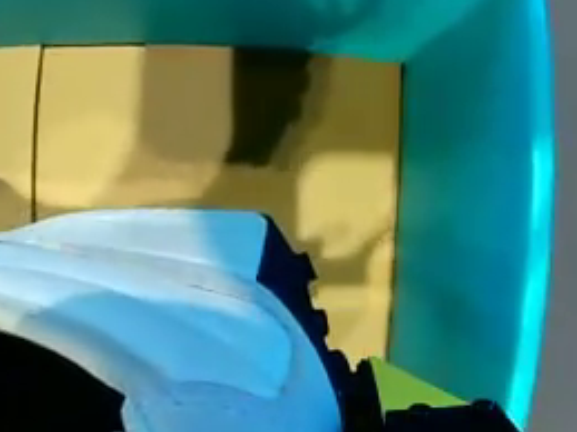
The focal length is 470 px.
Prompt: Check whether the distance from the camera to the spot at x=533, y=188 exceeds 20 cm.
Response: No

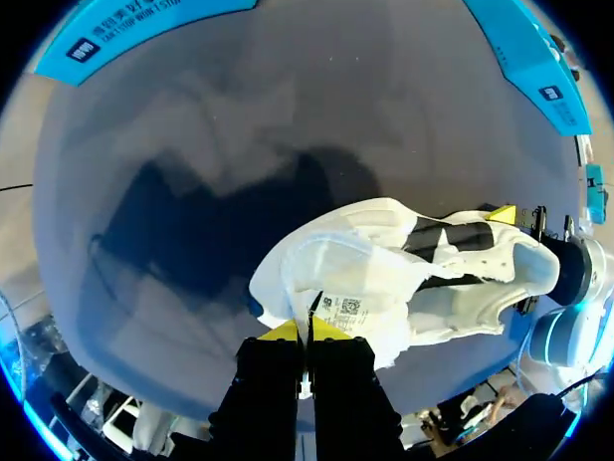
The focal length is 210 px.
Prompt: Check whether the distance from the camera to the tongue at pixel x=333, y=282 exceeds 19 cm.
Response: No

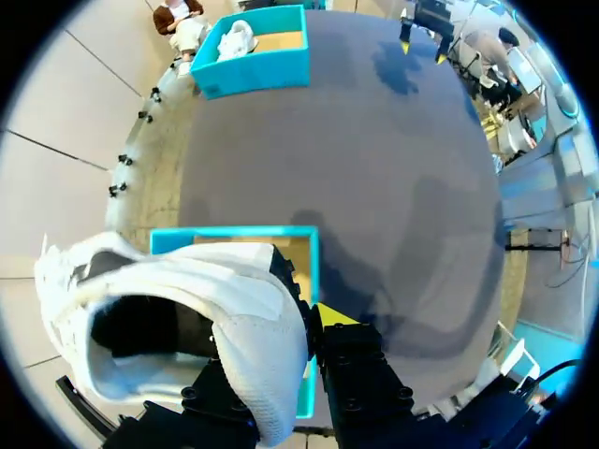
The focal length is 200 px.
Prompt: Check whether the distance from the camera to the spot at x=326, y=170 exceeds 100 cm.
Response: No

